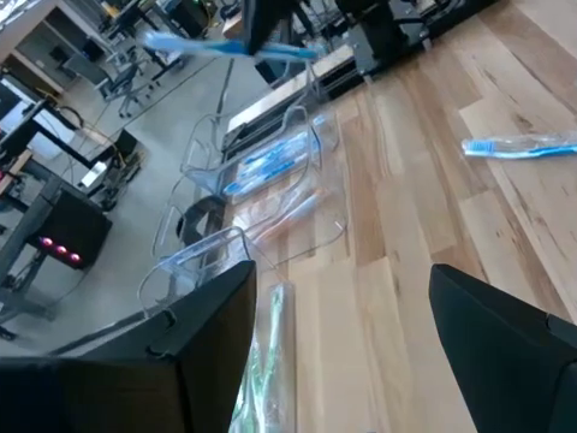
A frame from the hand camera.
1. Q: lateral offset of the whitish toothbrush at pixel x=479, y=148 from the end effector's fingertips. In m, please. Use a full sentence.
To line the gripper up with the whitish toothbrush at pixel x=479, y=148, it needs to move 0.18 m right.
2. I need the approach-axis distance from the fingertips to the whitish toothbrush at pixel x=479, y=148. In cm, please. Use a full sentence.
The forward distance from the fingertips along the approach axis to the whitish toothbrush at pixel x=479, y=148 is 34 cm.
